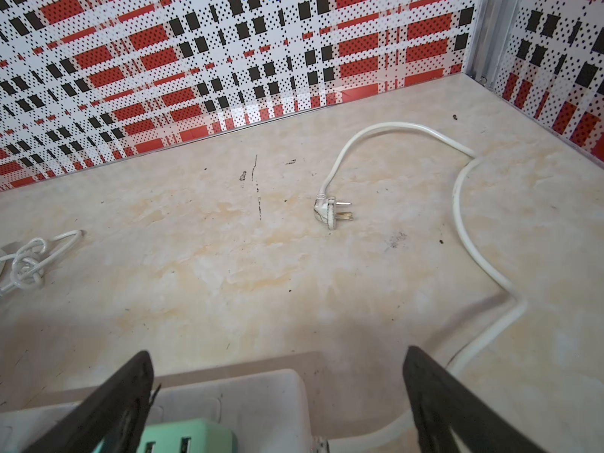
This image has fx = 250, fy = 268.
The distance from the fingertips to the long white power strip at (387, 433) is 4.9 inches.
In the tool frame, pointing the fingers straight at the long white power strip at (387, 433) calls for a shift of 2.8 inches to the right and 3.8 inches down.
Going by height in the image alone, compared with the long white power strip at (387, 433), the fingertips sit higher.
